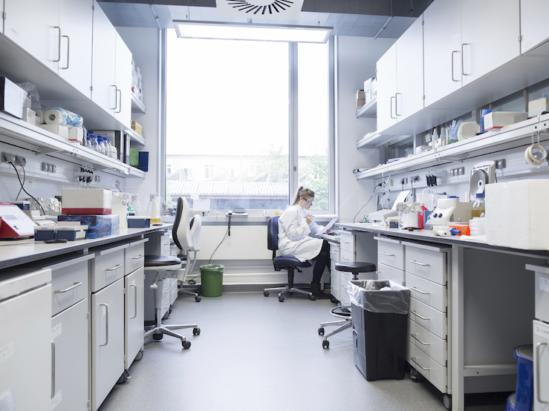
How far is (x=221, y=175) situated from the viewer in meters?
4.73

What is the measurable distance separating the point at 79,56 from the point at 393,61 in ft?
8.11

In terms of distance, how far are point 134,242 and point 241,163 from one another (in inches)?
106

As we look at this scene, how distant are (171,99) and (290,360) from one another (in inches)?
141

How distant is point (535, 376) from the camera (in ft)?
3.51

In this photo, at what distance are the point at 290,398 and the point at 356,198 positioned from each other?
10.3ft

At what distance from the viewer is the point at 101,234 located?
1.80m

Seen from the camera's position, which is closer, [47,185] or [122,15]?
[47,185]

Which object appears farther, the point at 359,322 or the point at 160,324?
the point at 160,324

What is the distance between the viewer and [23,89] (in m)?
2.11

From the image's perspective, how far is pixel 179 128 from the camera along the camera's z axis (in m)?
4.73

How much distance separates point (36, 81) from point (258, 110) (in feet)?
9.22

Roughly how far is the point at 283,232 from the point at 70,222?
8.47 ft

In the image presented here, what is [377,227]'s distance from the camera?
2.70 meters

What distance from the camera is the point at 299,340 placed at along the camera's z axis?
2689 mm

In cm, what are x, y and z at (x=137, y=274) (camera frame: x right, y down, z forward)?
(-82, 41, 228)

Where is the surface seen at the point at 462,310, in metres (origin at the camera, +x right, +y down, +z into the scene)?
(0.83, 0.47, 1.60)

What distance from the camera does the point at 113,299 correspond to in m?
1.84

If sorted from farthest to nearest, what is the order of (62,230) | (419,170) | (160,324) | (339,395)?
(419,170) > (160,324) > (339,395) > (62,230)

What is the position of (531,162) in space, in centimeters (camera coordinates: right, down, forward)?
(133, -22, 185)

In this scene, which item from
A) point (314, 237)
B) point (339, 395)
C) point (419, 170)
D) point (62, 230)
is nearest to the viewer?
point (62, 230)

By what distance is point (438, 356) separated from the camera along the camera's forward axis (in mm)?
1705

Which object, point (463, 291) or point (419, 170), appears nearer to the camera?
point (463, 291)
